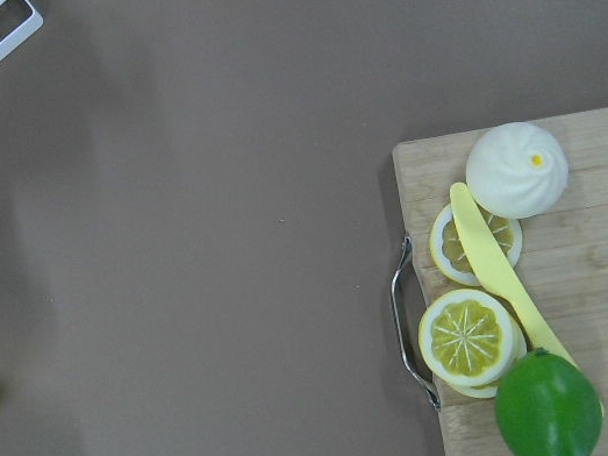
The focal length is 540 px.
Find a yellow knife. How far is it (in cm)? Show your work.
Location: (493, 270)
Edge pixels: (490, 291), (515, 275)
Apparent size = √((515 - 490)² + (291 - 275)²) = 30 px
Real size ≈ 1.9 cm
Depth = focal length · real size / apparent size = 540 · 1.9 / 30 = 34.2 cm
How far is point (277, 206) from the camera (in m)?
0.379
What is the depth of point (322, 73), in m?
0.384
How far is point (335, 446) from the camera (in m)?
0.365
